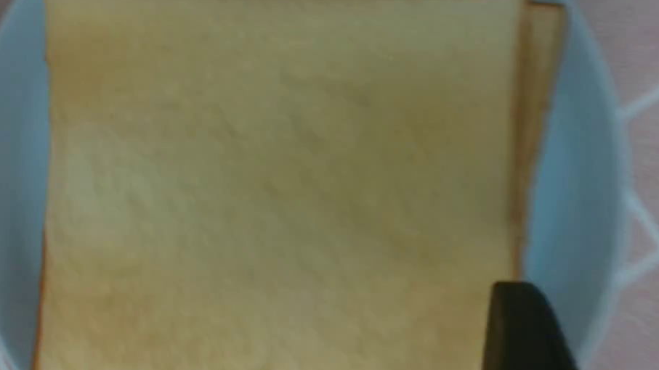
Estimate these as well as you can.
<question>Under 41 centimetres from the camera, pixel (62, 257)? Return a boolean.</question>
<answer>true</answer>
<question>Give me the range from the camera to pixel (633, 157). Tell me briefly.</question>
<answer>Roughly 21.2 centimetres from the viewpoint.</answer>
<question>In this picture, how far from the camera is pixel (322, 37)? Tell me briefly.</question>
<answer>Pixel (322, 37) sits about 17.9 centimetres away.</answer>
<question>What distance separates pixel (322, 37) from pixel (256, 239)? Tell me briefly.</question>
<answer>Approximately 5.8 centimetres.</answer>
